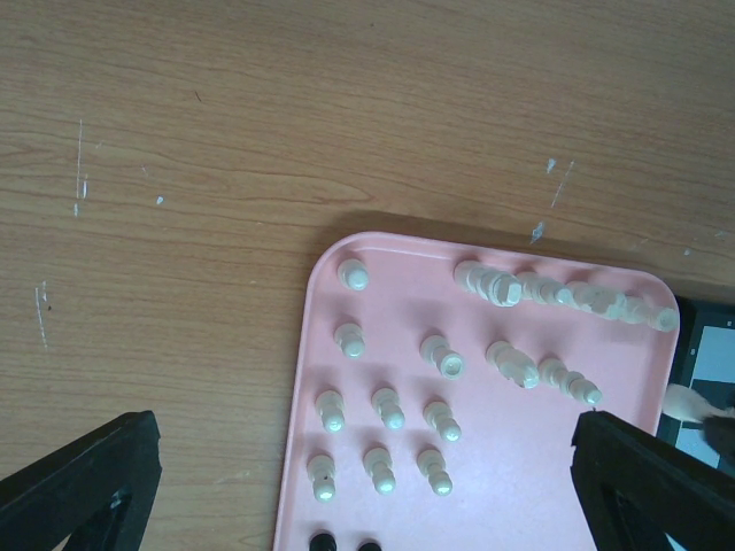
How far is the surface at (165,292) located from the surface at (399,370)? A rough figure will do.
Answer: around 13 centimeters
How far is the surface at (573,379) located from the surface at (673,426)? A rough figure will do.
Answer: around 9 centimeters
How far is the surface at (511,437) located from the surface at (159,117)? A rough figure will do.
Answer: around 26 centimeters
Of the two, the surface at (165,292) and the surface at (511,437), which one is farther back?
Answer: the surface at (511,437)
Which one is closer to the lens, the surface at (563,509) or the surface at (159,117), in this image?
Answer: the surface at (159,117)
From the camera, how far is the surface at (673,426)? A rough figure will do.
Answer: around 27 centimeters
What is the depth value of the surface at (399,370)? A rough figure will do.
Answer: around 25 centimeters
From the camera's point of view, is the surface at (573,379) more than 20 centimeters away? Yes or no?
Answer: yes
